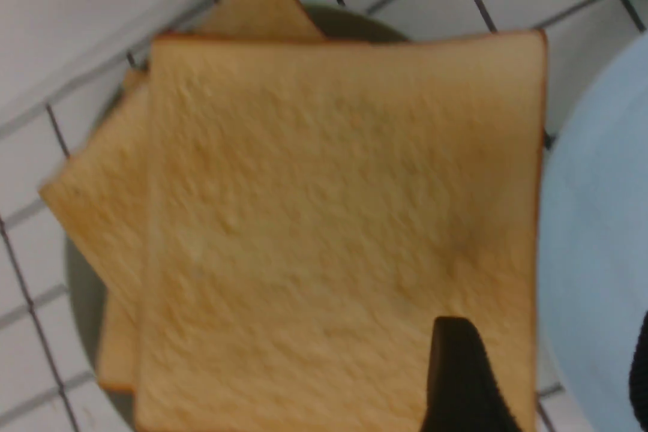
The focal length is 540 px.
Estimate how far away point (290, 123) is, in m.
0.180
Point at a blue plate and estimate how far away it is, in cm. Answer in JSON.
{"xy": [634, 179], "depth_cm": 19.9}
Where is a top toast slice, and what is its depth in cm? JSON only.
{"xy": [341, 228], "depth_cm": 17.4}
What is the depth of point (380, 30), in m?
0.208
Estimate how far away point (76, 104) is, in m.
0.263
